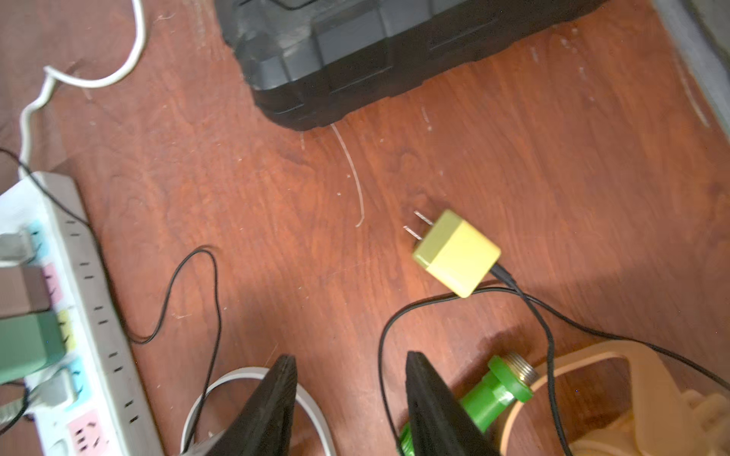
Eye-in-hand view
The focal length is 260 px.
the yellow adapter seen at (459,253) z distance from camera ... 16 cm
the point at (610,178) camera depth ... 18 cm
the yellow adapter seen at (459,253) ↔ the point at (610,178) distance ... 12 cm
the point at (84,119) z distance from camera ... 26 cm
